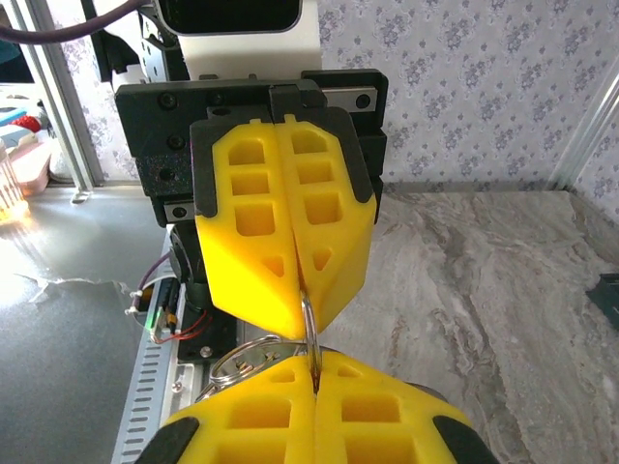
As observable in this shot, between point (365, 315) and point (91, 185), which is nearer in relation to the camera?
point (365, 315)

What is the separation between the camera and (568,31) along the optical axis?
2.182 feet

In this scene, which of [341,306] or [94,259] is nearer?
[341,306]

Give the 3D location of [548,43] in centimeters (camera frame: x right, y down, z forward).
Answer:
(43.0, -34.0, 67.5)

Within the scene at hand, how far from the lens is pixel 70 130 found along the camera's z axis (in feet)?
2.11

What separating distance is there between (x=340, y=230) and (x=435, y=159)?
0.77 m

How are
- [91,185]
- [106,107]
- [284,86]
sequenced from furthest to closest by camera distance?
[91,185] → [106,107] → [284,86]

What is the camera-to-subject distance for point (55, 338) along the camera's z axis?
1.531ft

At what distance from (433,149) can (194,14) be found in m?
0.74

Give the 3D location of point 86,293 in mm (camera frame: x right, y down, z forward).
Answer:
(-314, 85, 525)

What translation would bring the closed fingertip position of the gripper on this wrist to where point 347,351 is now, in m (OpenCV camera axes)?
(0.046, 0.117, 0.389)

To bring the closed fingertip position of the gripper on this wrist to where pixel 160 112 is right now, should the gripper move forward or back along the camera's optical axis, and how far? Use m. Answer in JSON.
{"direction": "forward", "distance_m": 0.037}

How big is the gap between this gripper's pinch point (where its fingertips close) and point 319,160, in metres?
0.06

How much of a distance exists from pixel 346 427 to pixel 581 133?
0.97m

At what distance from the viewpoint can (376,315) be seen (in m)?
0.53

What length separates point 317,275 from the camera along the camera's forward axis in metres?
0.09

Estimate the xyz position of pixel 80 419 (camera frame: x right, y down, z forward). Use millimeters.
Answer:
(-245, 199, 399)

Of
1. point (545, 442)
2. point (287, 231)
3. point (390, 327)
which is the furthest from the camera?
point (390, 327)

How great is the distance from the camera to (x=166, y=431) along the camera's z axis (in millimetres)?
61

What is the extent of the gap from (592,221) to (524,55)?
13.87 inches

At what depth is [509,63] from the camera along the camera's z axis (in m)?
0.69

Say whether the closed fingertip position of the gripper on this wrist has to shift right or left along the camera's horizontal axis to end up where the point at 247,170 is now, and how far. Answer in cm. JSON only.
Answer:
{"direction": "left", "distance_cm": 1.9}

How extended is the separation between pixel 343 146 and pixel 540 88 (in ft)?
2.60

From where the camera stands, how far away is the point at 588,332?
532 millimetres

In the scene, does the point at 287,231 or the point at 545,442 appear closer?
the point at 287,231

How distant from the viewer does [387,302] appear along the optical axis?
0.55m

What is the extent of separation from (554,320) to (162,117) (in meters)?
0.60
